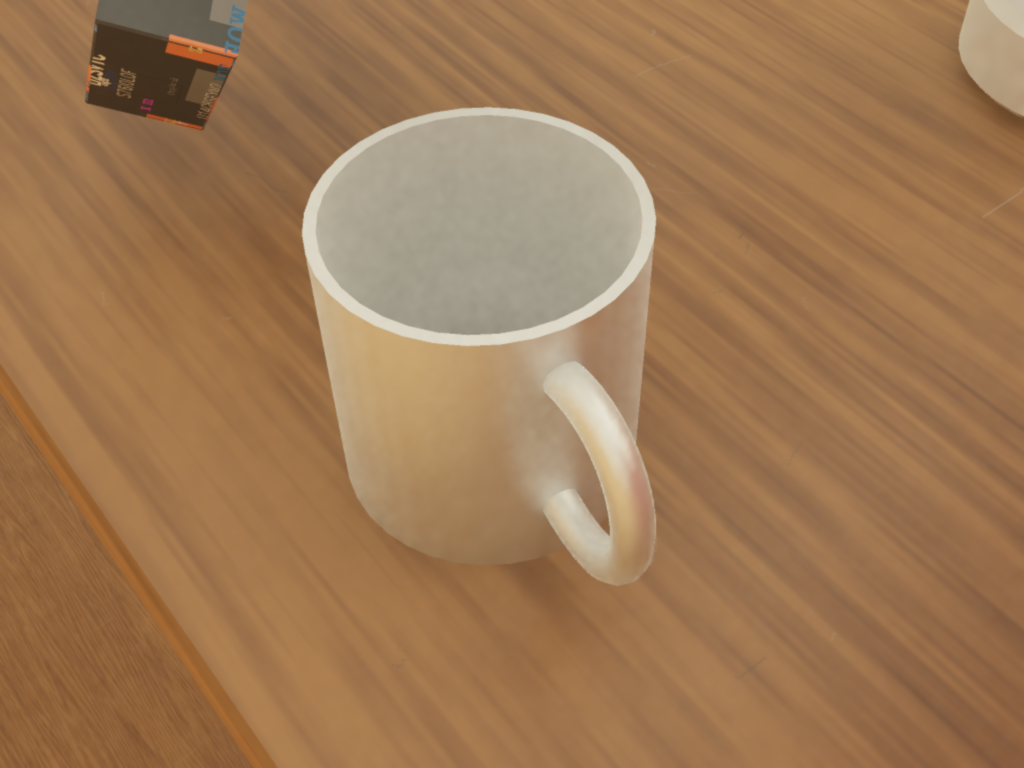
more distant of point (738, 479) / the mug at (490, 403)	Point (738, 479).
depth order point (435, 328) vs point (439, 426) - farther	Point (435, 328).
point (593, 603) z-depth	0.320 metres.
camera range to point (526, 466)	0.298 metres.
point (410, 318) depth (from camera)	0.360 metres.
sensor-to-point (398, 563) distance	0.329 metres.
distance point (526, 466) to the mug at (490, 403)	0.026 metres.
